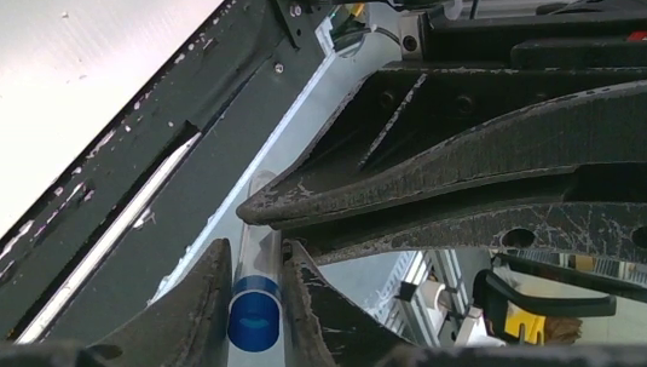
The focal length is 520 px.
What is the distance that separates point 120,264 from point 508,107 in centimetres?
28.8

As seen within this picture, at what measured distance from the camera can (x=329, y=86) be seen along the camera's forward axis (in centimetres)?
55.0

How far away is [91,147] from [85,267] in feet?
0.265

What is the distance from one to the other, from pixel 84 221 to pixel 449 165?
264mm

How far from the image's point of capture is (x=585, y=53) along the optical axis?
152 mm

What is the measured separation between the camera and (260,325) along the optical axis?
0.117 m

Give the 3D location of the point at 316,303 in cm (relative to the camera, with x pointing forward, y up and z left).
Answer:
(9.4, -2.2, 0.2)

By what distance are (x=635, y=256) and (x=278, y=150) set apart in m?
0.365

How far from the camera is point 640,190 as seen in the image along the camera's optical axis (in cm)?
15.0

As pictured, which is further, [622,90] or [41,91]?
[41,91]

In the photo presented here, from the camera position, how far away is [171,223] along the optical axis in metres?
0.392

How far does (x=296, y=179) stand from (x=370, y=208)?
0.026 metres

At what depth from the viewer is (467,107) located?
17.4 cm

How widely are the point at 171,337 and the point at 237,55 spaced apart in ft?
1.247

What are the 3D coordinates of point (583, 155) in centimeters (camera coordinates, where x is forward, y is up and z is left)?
(14.8, 0.7, -6.9)

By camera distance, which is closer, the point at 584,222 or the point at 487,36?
the point at 584,222

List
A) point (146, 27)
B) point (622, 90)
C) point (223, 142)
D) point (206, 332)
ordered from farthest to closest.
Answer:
point (223, 142) > point (146, 27) > point (622, 90) > point (206, 332)

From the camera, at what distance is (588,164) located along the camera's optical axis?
149mm

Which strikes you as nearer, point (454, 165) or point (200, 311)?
point (200, 311)

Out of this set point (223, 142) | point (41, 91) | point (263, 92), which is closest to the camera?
point (41, 91)

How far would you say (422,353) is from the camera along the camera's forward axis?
34 millimetres

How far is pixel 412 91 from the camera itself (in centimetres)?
17.8

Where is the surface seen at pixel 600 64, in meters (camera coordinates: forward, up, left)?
(0.150, 0.032, -0.074)
